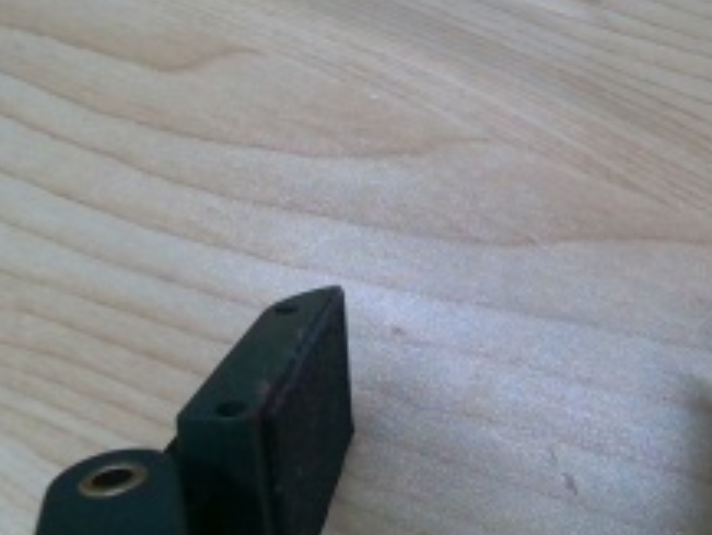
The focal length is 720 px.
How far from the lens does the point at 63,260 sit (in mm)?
134

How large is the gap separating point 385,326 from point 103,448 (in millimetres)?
46

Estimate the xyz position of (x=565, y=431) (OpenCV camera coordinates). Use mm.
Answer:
(32, 25, 103)

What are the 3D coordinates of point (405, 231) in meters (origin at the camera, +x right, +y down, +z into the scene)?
(0.009, -0.006, 0.128)

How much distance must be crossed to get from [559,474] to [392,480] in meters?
0.03

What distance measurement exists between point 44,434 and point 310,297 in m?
0.05

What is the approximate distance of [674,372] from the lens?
0.11 m

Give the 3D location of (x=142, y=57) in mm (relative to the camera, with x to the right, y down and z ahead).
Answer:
(-43, -43, 160)

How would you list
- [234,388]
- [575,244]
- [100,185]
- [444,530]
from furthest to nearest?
[100,185] → [575,244] → [444,530] → [234,388]

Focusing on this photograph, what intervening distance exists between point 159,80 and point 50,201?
33 mm

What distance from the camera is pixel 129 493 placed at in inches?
2.55

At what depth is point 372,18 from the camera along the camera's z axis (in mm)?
159

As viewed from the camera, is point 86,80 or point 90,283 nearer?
point 90,283

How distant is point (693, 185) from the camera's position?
0.407 ft

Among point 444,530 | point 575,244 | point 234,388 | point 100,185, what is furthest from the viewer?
point 100,185

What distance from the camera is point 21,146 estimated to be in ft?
0.49

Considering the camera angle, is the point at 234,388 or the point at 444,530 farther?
the point at 444,530

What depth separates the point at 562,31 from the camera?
0.15 metres

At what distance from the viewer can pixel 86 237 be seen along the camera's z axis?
136 millimetres

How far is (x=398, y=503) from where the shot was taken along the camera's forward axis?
0.10 m

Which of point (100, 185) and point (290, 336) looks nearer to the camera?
point (290, 336)

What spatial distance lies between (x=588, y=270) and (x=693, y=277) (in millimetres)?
18

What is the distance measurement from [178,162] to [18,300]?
0.120 feet
